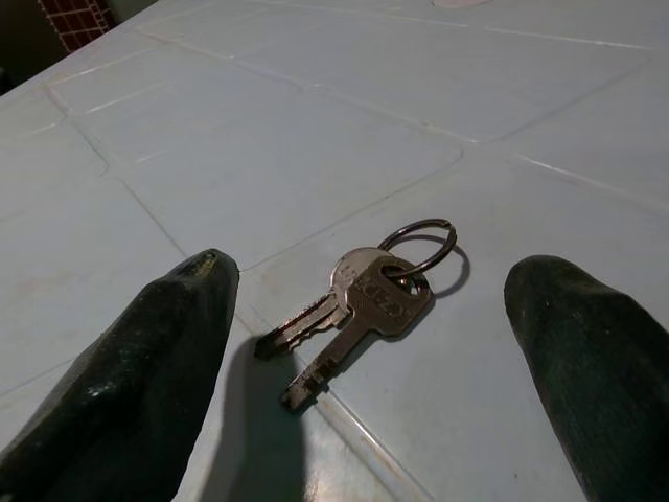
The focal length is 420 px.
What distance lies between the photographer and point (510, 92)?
0.195 metres

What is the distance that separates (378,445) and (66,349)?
0.321 ft

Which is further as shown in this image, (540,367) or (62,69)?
(62,69)

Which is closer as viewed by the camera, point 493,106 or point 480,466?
point 480,466

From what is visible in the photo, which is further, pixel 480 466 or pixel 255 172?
pixel 255 172

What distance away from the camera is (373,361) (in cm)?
10.7

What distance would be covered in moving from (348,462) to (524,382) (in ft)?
0.141

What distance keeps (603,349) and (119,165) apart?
224 mm

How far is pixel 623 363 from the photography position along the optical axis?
63mm

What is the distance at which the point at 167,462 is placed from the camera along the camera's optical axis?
6.8 centimetres

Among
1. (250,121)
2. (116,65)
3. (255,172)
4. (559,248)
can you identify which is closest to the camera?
(559,248)

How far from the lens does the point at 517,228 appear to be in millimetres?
130

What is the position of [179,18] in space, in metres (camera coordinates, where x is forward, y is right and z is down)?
(0.469, -0.172, -0.252)

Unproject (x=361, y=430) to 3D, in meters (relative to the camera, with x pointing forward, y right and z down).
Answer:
(0.095, 0.006, 0.042)

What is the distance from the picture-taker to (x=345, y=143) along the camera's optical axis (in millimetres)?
189

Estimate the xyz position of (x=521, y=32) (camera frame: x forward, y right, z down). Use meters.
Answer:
(0.244, 0.108, -0.123)

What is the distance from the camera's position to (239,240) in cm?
15.2

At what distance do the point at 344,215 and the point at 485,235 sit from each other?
48 mm

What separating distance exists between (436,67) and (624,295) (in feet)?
0.629

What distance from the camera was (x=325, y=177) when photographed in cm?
17.2

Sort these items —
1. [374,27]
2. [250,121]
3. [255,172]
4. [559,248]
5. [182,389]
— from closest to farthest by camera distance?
1. [182,389]
2. [559,248]
3. [255,172]
4. [250,121]
5. [374,27]

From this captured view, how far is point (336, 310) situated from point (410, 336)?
0.021m

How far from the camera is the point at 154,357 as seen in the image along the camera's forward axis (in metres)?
0.064
